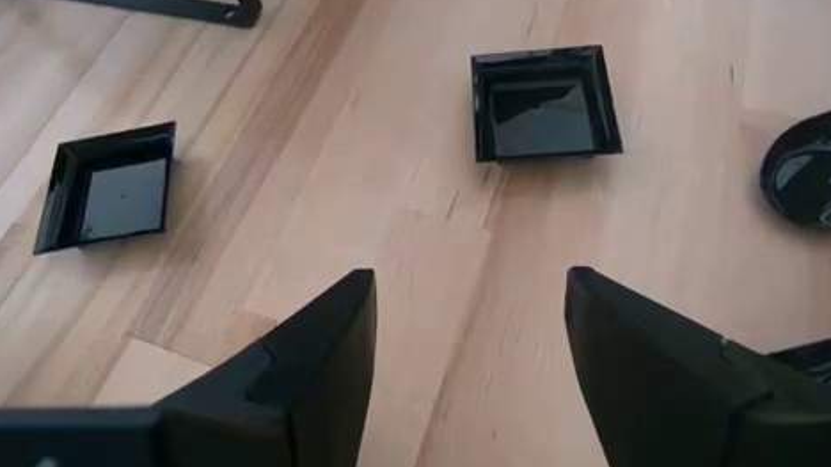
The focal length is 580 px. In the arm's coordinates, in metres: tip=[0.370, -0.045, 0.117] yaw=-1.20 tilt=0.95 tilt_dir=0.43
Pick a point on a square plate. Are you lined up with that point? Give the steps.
Square plate: at (544, 94)
Going straight down, the gripper lands at: (483, 437)
Gap right in the picture ~ 0.038 m
Gap up in the picture ~ 0.150 m
Picture right, in the arm's axes = (cos(yaw), sin(yaw)) = (cos(-1.20), sin(-1.20)) = (0.362, -0.932)
Picture up, in the arm's axes = (-sin(yaw), cos(yaw)) = (0.932, 0.362)
Move = gap right * picture right + gap up * picture up = 0.038 * (0.362, -0.932) + 0.150 * (0.932, 0.362) = (0.154, 0.019) m
Target = tip + move = (0.370, -0.045) + (0.154, 0.019) = (0.524, -0.026) m
Length of the move = sqrt(0.154**2 + 0.019**2) = 0.155 m
Lined up (within 0.02 m)? 0.155 >= 0.02, so no
